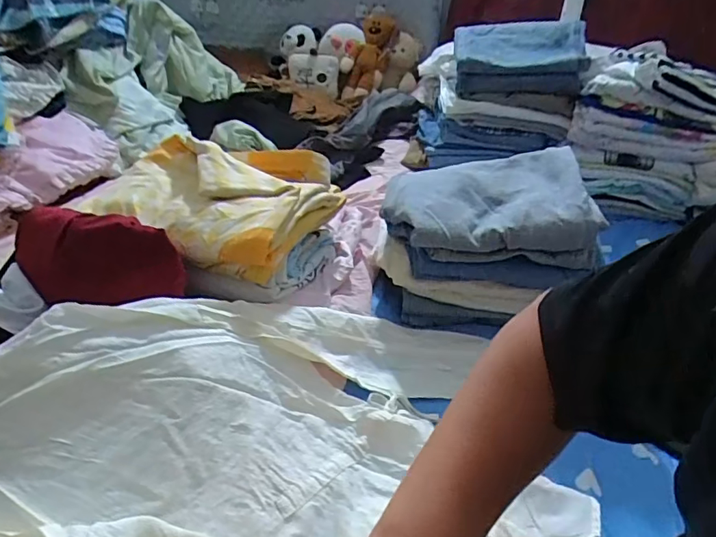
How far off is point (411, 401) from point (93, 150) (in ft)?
3.036

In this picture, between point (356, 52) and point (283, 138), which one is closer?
point (283, 138)

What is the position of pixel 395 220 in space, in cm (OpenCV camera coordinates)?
(5.4, -7.0, 74.6)

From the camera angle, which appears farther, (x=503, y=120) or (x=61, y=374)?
(x=503, y=120)

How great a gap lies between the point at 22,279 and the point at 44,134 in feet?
2.116

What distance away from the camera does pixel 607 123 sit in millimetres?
1008

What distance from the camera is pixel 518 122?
42.97 inches

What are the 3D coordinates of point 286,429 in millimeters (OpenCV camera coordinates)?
(-72, 163, 521)

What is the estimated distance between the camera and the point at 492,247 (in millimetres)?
661

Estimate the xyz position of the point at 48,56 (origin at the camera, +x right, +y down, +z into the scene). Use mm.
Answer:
(-712, -487, 1182)

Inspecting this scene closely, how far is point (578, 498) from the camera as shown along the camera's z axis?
49.8cm

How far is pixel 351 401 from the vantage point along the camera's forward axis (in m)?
0.583

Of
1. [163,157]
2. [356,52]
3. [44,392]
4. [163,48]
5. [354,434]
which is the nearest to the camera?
[44,392]

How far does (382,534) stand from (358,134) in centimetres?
107.3

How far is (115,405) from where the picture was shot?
0.475m

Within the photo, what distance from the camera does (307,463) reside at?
1.655 ft

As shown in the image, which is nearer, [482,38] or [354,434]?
[354,434]

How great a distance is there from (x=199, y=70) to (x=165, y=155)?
2.795 ft

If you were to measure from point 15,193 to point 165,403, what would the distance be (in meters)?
0.777

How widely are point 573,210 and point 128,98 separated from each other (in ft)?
3.669

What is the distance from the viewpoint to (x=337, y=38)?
1.673 m

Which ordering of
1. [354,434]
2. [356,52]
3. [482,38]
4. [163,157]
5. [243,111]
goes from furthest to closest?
[356,52] > [243,111] > [482,38] > [163,157] > [354,434]

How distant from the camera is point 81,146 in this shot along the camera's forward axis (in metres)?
1.123
